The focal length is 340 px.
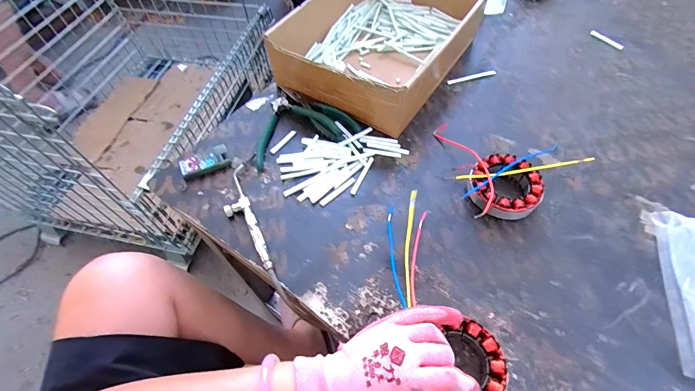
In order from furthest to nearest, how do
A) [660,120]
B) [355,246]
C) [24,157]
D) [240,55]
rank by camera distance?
[240,55] > [24,157] > [660,120] > [355,246]

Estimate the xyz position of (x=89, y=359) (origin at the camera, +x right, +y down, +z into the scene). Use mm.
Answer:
(-274, 175, 363)

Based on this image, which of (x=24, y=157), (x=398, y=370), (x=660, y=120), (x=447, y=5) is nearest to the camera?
(x=398, y=370)

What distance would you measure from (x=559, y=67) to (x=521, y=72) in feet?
0.231

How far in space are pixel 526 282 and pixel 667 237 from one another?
13.8cm

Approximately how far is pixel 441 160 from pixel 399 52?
0.813ft

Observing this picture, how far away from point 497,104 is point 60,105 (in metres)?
1.500

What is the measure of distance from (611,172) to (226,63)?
0.907 metres

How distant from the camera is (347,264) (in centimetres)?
40.0

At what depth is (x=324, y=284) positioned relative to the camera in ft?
1.274

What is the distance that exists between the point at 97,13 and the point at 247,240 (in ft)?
4.666

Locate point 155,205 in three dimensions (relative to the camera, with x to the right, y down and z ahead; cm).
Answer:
(-42.5, 2.2, 75.6)

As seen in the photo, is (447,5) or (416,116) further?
(447,5)

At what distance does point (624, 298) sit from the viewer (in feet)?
1.218

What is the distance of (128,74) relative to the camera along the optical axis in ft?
4.567

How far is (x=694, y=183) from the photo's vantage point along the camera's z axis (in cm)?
45.2

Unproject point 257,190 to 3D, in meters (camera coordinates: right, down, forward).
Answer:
(-0.122, -0.006, 0.460)

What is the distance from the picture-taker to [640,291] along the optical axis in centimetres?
37.5

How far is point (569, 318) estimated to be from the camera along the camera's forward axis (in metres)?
0.360

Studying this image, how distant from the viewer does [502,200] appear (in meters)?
0.413

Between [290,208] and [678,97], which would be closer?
[290,208]

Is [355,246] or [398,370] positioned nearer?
[398,370]

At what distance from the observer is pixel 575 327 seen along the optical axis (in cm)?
35.5
